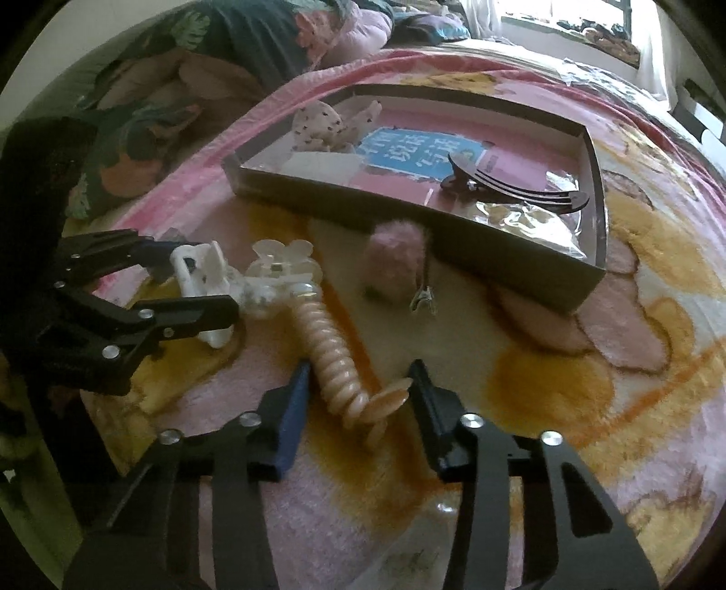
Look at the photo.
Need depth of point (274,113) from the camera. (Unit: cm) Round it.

~39 centimeters

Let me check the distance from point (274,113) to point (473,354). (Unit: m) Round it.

~0.48 meters

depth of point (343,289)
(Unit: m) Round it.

~0.15 meters

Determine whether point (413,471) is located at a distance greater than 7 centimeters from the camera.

yes

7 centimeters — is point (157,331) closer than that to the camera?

no

